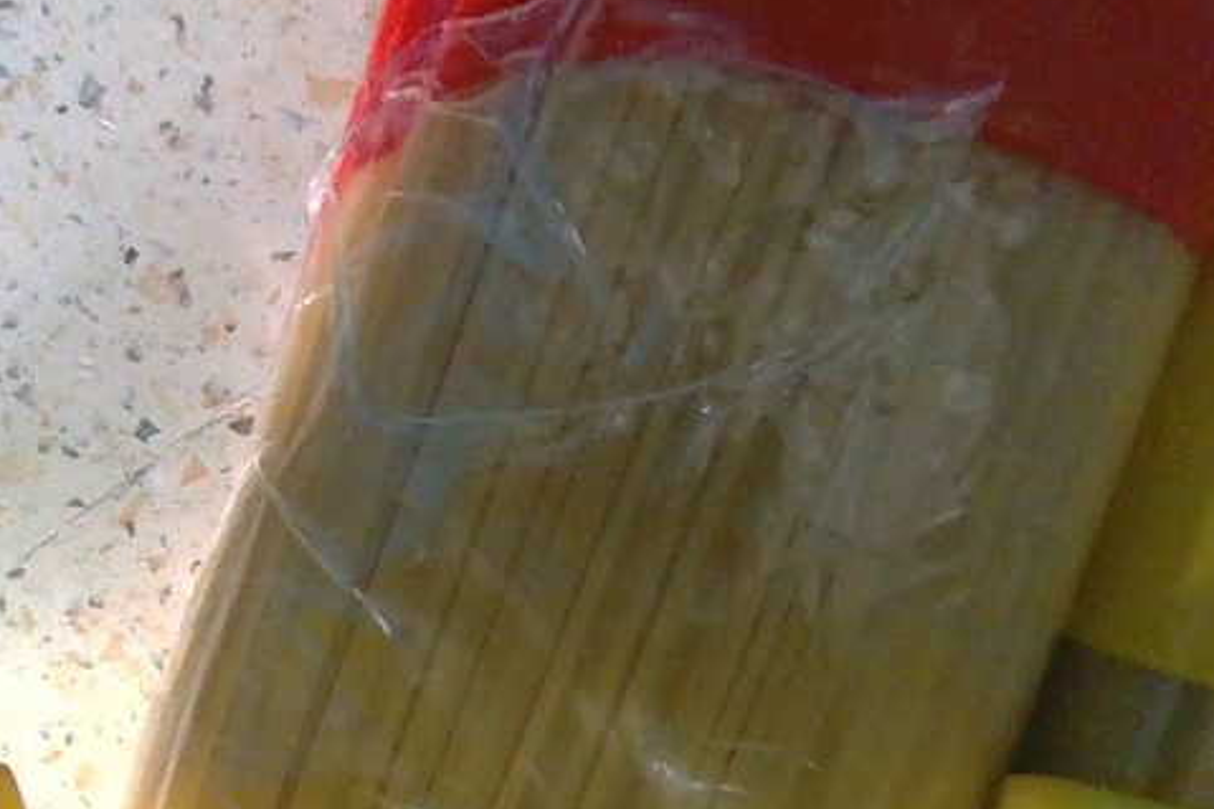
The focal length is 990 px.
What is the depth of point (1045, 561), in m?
0.088
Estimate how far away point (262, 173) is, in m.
0.112
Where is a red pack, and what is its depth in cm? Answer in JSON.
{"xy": [688, 493], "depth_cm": 8.2}
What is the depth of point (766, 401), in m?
0.082
